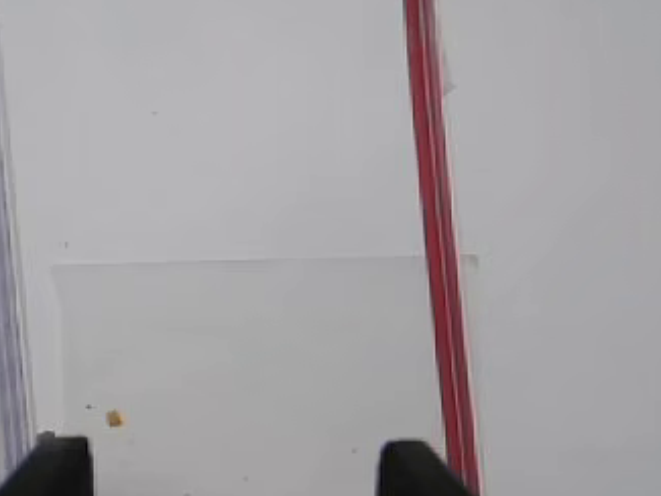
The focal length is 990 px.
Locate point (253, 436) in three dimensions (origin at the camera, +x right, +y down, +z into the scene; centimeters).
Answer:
(-2.9, 6.9, 36.5)

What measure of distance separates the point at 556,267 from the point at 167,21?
0.17 metres

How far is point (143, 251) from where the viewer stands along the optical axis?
365 mm

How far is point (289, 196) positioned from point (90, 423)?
11.4cm

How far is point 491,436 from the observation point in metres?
0.36

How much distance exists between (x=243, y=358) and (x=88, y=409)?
62 mm

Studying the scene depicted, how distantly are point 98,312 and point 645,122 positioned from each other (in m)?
0.21

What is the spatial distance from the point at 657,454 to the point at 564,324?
0.180 ft

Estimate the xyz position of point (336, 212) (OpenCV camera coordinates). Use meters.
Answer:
(0.002, -0.013, 0.363)

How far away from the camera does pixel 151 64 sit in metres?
0.36

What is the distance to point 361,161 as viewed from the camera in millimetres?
363

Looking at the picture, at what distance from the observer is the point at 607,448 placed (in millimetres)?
362

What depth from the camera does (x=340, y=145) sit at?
14.28 inches

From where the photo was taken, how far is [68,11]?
1.194ft

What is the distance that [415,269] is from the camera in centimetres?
36.3

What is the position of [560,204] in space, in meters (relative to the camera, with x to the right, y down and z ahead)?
(0.081, -0.016, 0.361)

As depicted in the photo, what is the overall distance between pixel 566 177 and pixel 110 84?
169 mm

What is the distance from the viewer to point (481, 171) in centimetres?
36.2
